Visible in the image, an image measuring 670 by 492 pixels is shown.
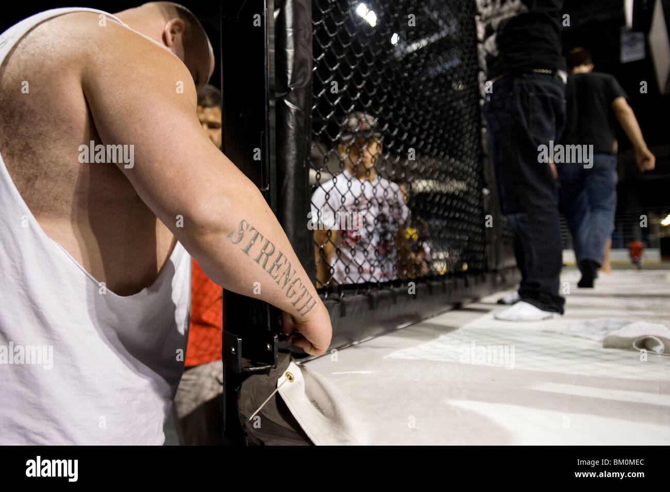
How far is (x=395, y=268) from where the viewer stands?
79.0 inches

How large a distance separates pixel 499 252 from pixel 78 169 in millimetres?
2471

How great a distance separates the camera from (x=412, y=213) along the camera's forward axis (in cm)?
222

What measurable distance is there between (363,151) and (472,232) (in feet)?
3.45

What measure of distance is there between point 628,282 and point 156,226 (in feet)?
11.2

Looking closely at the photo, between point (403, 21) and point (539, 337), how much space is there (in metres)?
1.42

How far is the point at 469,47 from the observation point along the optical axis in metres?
2.39

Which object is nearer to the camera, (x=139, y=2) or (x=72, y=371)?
(x=72, y=371)

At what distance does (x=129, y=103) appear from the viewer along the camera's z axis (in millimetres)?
551

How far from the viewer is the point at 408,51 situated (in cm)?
180

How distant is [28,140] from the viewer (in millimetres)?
581

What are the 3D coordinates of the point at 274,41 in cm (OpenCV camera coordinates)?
(-14, -46, 87)

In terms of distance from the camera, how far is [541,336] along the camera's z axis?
128 centimetres

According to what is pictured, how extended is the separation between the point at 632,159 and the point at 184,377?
12730 mm

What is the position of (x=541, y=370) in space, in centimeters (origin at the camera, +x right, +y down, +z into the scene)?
(51, 31, 93)

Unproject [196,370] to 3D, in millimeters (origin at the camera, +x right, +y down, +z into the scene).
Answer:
(-493, 443, 1359)

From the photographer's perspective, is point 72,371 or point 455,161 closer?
point 72,371

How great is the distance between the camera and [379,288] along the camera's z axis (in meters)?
1.32

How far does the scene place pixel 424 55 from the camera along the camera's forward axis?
1922 millimetres

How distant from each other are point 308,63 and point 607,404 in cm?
97

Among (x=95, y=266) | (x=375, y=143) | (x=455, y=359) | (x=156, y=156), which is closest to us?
(x=156, y=156)

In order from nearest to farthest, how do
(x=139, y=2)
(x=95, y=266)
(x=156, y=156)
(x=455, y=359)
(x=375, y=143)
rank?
(x=156, y=156) → (x=95, y=266) → (x=455, y=359) → (x=375, y=143) → (x=139, y=2)

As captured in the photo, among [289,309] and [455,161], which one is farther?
[455,161]
